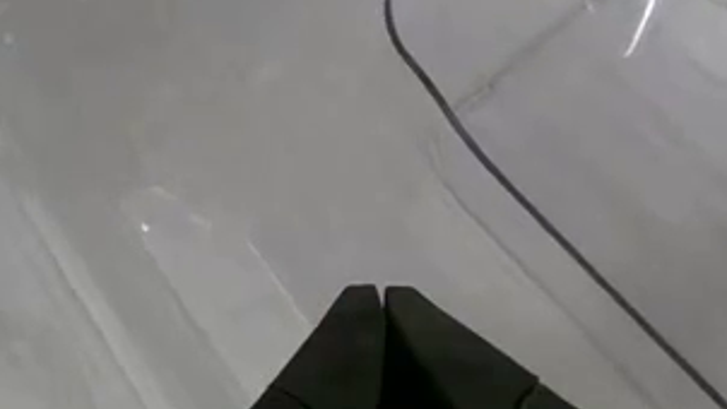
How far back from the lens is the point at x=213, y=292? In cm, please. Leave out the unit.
31.8

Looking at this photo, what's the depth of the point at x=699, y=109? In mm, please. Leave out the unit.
326

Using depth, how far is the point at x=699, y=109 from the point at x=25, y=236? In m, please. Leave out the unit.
0.289

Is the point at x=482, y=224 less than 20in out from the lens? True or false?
True

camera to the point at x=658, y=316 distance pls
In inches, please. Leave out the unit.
11.8

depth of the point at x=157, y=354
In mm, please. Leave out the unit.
311

